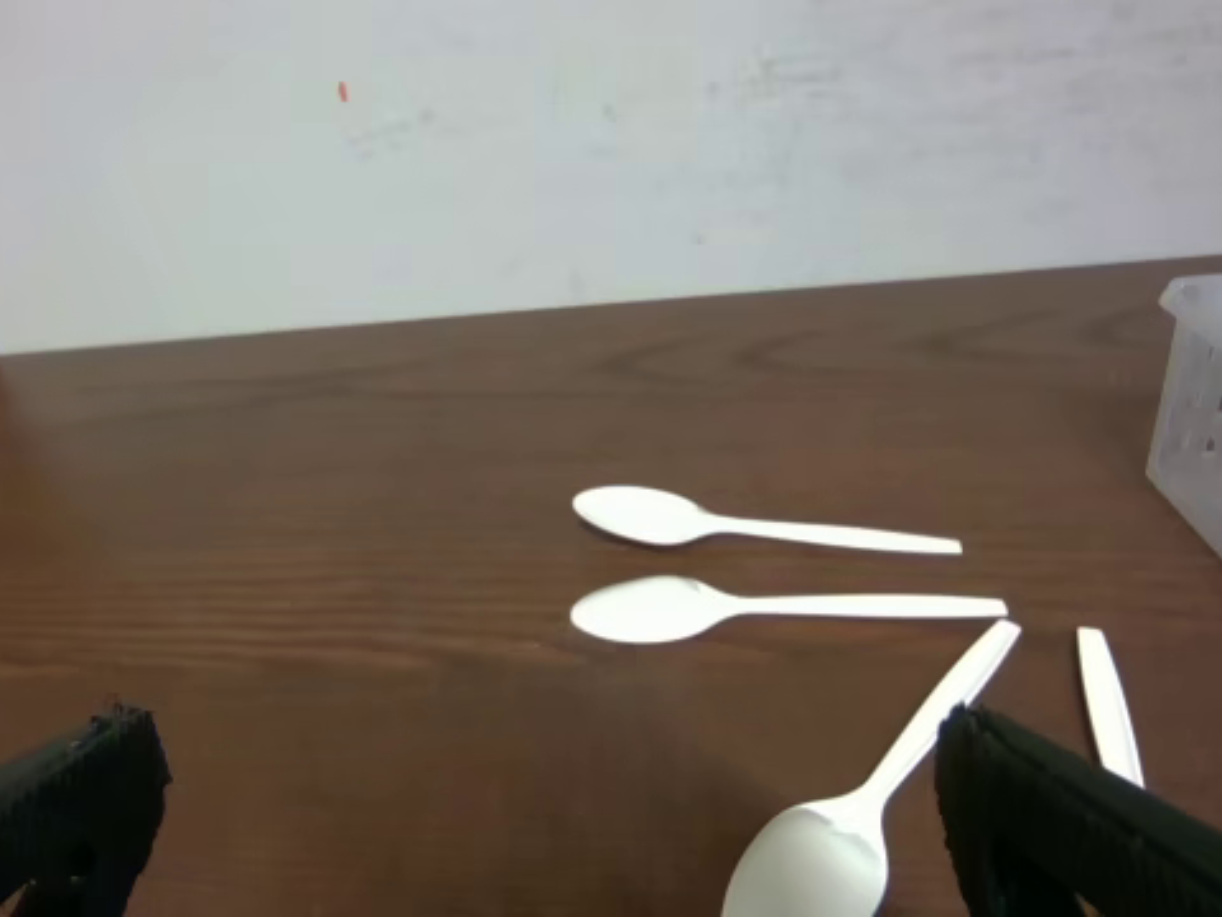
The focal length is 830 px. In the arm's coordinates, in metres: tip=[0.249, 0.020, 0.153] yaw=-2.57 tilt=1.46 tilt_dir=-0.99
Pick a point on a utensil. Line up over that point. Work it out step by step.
Utensil: at (815, 869)
Spot straight below the gripper: below the image
Error right in the image ≈ 0.064 m
Error up in the image ≈ 0.077 m
Image right, in the arm's axes = (cos(yaw), sin(yaw)) = (cos(-2.57), sin(-2.57)) = (-0.841, -0.541)
Image up, in the arm's axes = (-sin(yaw), cos(yaw)) = (0.541, -0.841)
Move = error right × image right + error up × image up = 0.064 × (-0.841, -0.541) + 0.077 × (0.541, -0.841) = (-0.012, -0.099) m
Target = tip + move = (0.249, 0.020) + (-0.012, -0.099) = (0.237, -0.079) m
Distance to move = √((-0.012)² + (-0.099)²) = 0.100 m
Lined up before moving (within 0.02 m)? 0.100 ≥ 0.02, so no
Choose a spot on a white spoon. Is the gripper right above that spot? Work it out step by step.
White spoon: at (655, 610)
Spot straight below the gripper: below the image
Error right in the image ≈ 0.029 m
Error up in the image ≈ 0.193 m
Image right, in the arm's axes = (cos(yaw), sin(yaw)) = (cos(-2.57), sin(-2.57)) = (-0.841, -0.541)
Image up, in the arm's axes = (-sin(yaw), cos(yaw)) = (0.541, -0.841)
Move = error right × image right + error up × image up = 0.029 × (-0.841, -0.541) + 0.193 × (0.541, -0.841) = (0.080, -0.178) m
Target = tip + move = (0.249, 0.020) + (0.080, -0.178) = (0.329, -0.158) m
Distance to move = √(0.080² + (-0.178)²) = 0.195 m
Lined up (within 0.02 m)? 0.195 ≥ 0.02, so no
